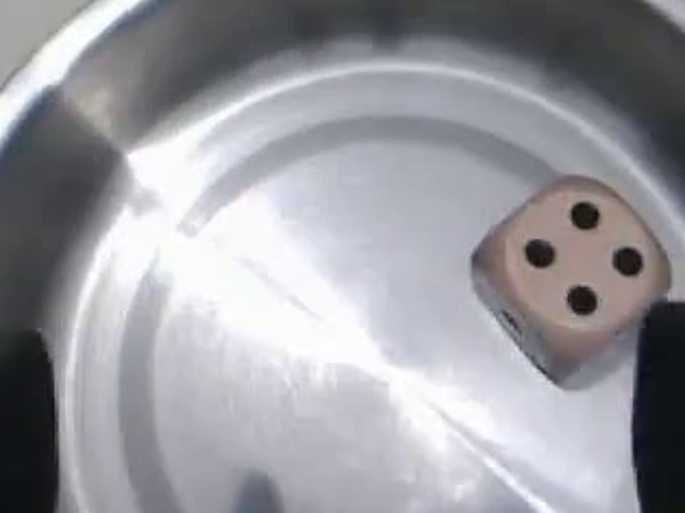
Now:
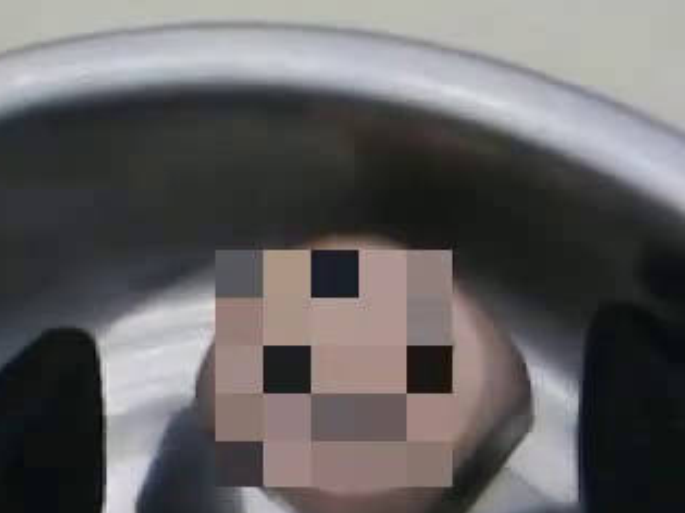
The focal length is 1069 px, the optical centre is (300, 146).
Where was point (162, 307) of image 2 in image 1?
[388, 64]
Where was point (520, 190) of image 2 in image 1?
[619, 22]
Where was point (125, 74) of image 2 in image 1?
out of view
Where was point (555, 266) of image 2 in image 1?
[628, 70]
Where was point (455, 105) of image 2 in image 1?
out of view
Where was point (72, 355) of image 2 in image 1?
on the gripper
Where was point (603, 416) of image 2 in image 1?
on the gripper
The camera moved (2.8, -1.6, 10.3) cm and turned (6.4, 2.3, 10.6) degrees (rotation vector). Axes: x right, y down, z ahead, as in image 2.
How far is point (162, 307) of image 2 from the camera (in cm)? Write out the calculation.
Match in image 1: (388, 64)
Lens distortion: small
With the camera's turn undone = (388, 64) rotated by (-6.4, -2.3, -10.6) degrees = (339, 172)
Shift in x = 339 − 162 = 177 px
Pixels from centre = 339 − 300 = 39 px
Depth = (focal length × move right − pixels from centre × move ahead) / shift = (1069 × 2.8 − 39 × 10.3) / 177 = (2993.2 − 401.7) / 177 = 2591.5 / 177 = 14.6 cm
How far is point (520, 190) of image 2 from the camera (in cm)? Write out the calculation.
Match in image 1: (619, 22)
Lens distortion: small
With the camera's turn undone = (619, 22) rotated by (-6.4, -2.3, -10.6) degrees = (554, 91)
Shift in y = 91 − 190 = -99 px
Pixels from centre = 91 − 146 = -55 px
Depth = (focal length × move down − pixels from centre × move ahead) / shift = (1069 × (-1.6) − (-55) × 10.3) / (-99) = (-1710.4 − (-566.5)) / (-99) = -1143.9 / (-99) = 11.6 cm
